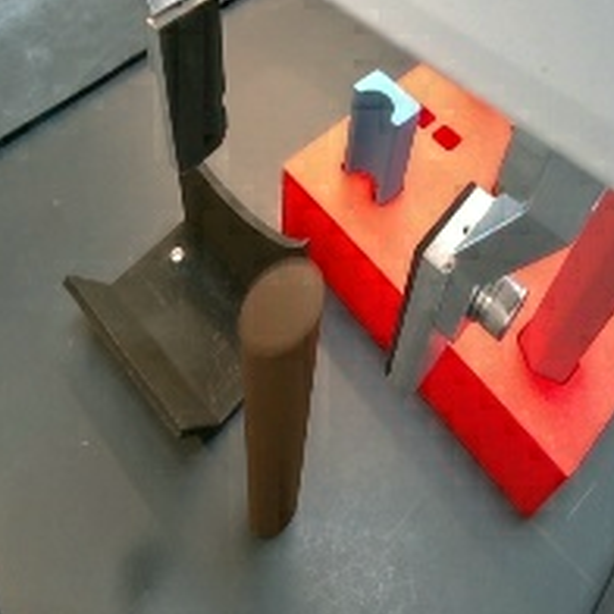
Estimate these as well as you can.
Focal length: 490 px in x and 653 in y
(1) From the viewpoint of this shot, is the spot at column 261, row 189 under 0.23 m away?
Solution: No
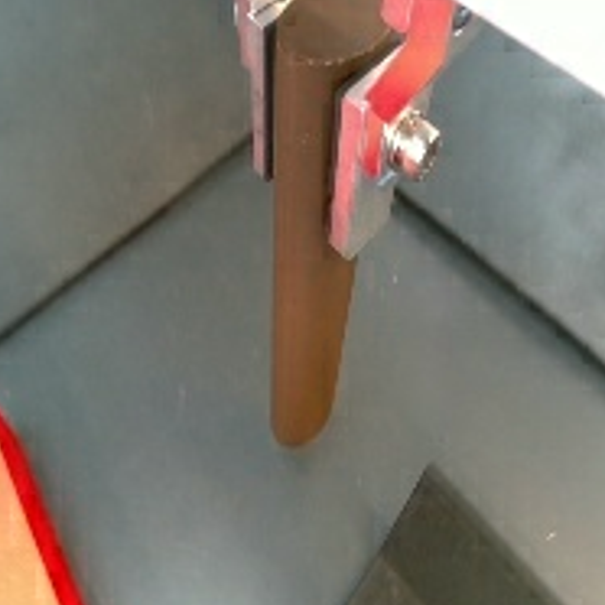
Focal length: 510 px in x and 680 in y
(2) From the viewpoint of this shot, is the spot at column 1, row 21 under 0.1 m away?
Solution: No
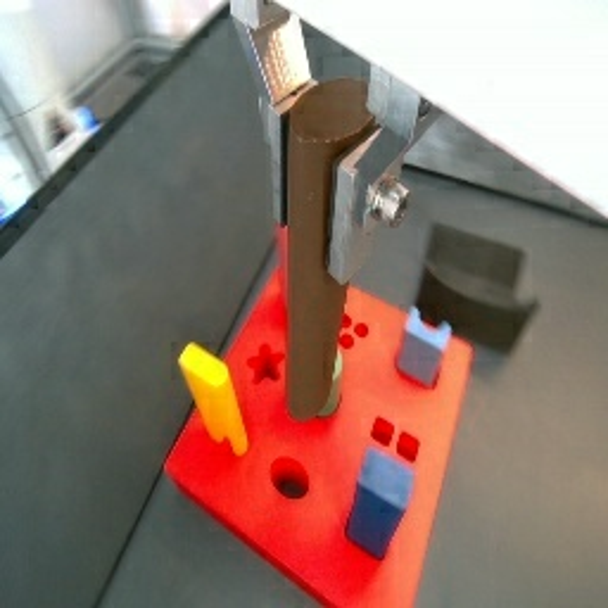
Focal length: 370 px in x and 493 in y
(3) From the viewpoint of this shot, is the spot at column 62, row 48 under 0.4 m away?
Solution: No
